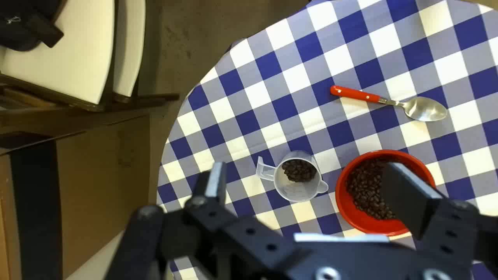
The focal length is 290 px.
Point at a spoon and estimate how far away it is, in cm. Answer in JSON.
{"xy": [389, 102], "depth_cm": 51.5}
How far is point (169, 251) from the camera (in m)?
0.112
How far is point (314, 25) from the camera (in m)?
0.524
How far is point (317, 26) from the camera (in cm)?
52.3
